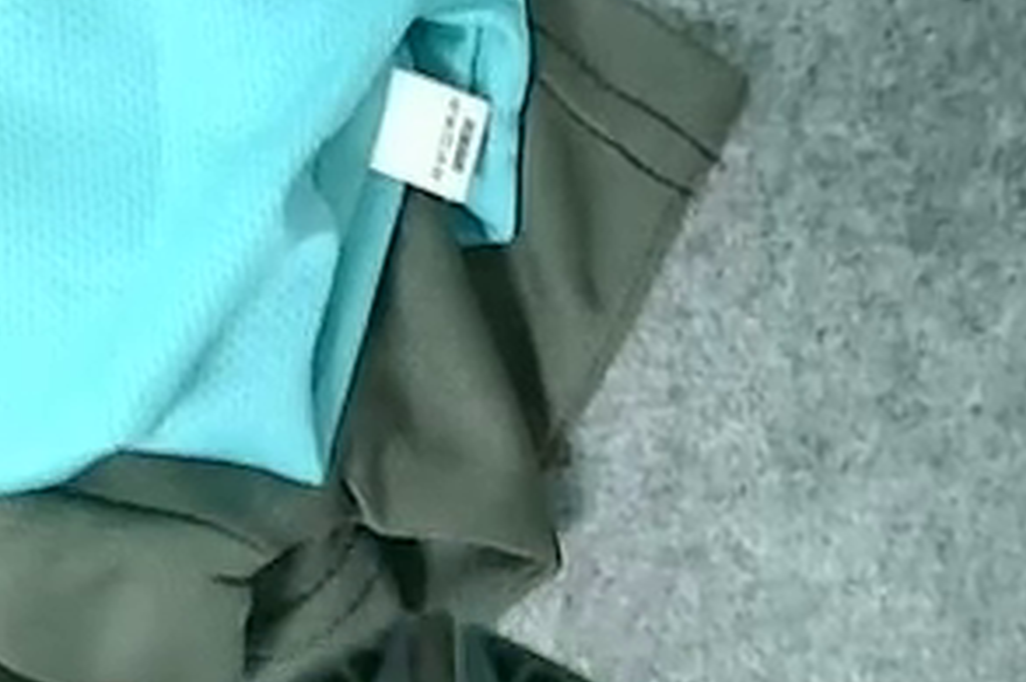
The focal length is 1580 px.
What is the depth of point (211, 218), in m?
0.177
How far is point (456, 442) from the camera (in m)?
0.207
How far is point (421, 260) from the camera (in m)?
0.202
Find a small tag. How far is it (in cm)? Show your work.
Position in the image: (432, 127)
Opposite edges: (413, 185), (447, 85)
Apparent span = sqrt((447 - 413)^2 + (185 - 85)^2) = 106 px
Actual span: about 1.3 cm
Distance = focal length * actual span / apparent span = 1580 * 1.3 / 106 = 19.4 cm
